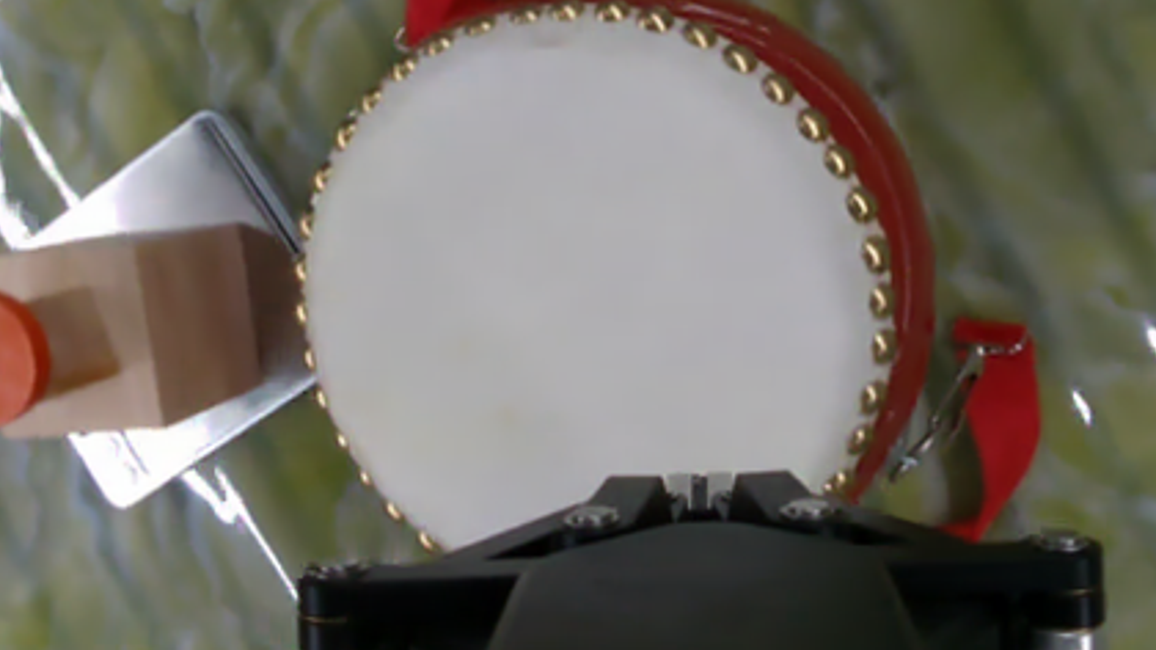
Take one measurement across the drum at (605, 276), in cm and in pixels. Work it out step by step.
True span ≈ 17.5 cm
Edges: (314, 187), (922, 374)
Span in pixels = sqrt((922 - 314)^2 + (374 - 187)^2) = 636 px
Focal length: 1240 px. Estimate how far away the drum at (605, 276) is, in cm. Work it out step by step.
Distance from the camera = focal length * true span / span in pixels = 1240 * 17.5 / 636 = 34.1 cm
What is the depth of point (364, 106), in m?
0.337
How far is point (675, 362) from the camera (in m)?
0.322
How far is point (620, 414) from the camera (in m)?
0.326
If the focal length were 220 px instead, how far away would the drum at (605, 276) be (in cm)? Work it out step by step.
Distance from the camera = focal length * true span / span in pixels = 220 * 17.5 / 636 = 6.1 cm
